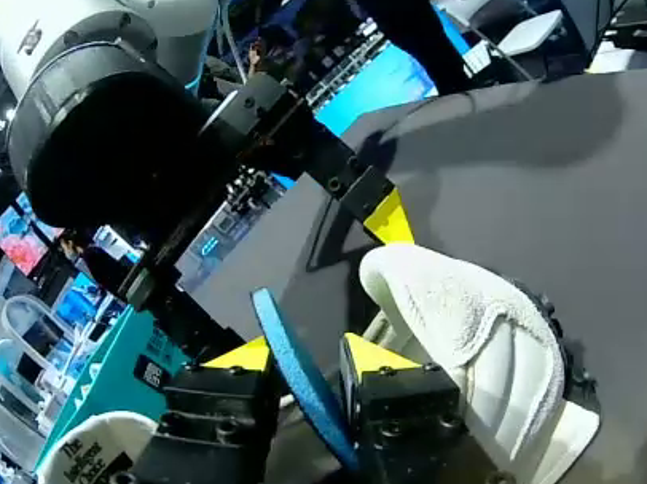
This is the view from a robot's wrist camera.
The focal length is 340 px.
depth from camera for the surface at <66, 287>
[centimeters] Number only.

386.2

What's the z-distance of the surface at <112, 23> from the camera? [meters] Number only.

0.127

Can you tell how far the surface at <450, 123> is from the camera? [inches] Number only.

16.5

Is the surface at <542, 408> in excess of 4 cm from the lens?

Yes

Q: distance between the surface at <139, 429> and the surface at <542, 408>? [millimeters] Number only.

143

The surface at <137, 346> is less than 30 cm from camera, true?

No

